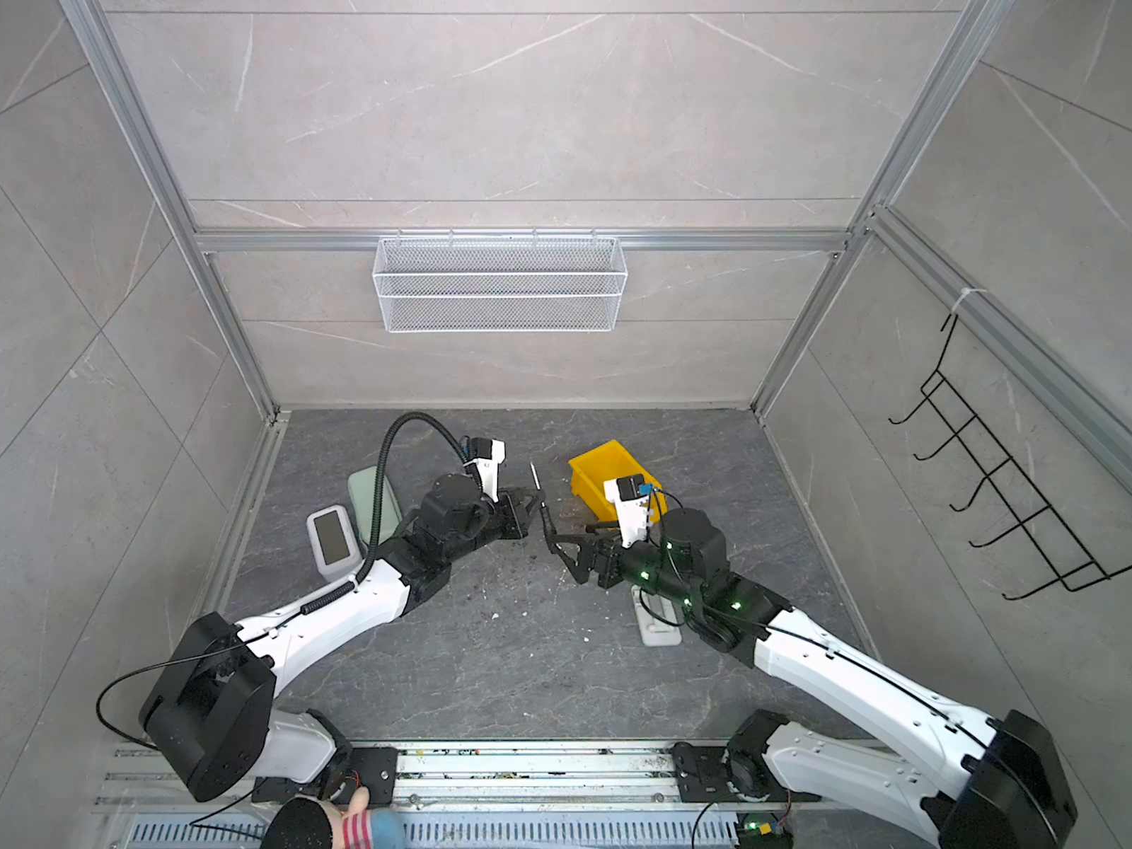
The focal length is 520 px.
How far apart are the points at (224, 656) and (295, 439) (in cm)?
77.2
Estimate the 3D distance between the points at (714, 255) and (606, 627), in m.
0.724
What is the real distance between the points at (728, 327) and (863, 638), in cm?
65.0
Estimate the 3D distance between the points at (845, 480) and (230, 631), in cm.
107.6
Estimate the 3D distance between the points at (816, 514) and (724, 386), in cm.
35.1
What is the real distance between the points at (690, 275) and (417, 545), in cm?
76.2
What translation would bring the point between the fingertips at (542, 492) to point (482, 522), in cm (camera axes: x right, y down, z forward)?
-9.0, 3.1, -10.2
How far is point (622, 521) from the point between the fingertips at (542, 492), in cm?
14.6
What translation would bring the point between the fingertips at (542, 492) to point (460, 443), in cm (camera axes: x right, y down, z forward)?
-12.0, -7.3, -7.7
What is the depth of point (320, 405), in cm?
126.6
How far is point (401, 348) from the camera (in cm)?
115.2
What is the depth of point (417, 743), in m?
0.786
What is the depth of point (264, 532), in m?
1.020
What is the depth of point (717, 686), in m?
0.834
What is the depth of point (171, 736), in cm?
43.1
